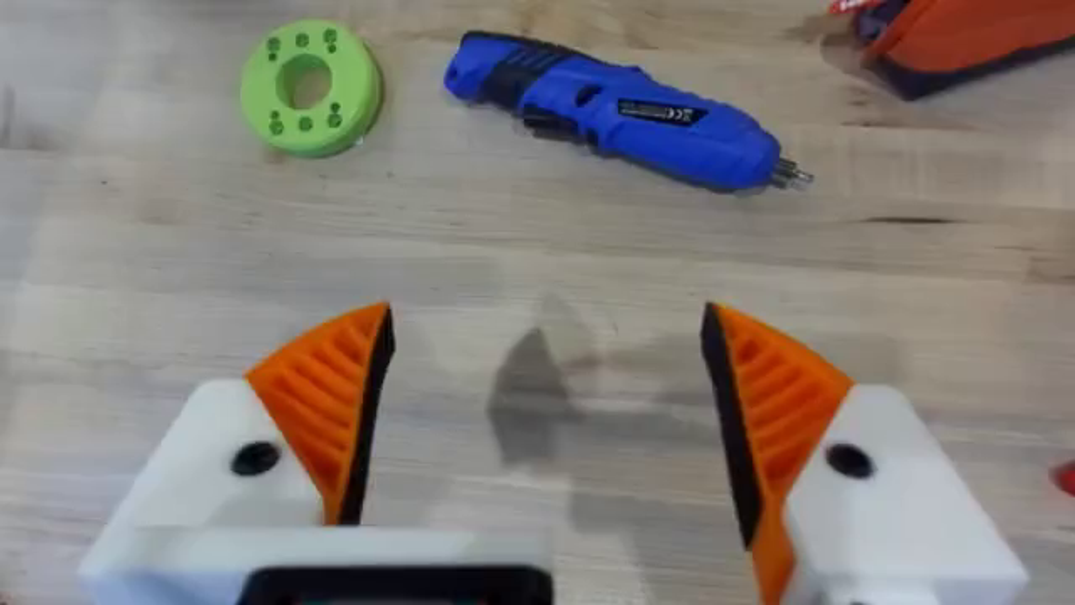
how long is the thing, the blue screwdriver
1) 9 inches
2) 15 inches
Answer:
1)
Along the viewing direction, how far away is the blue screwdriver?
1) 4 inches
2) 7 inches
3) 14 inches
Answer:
3)
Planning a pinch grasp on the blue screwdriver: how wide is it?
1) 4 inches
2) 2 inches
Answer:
2)
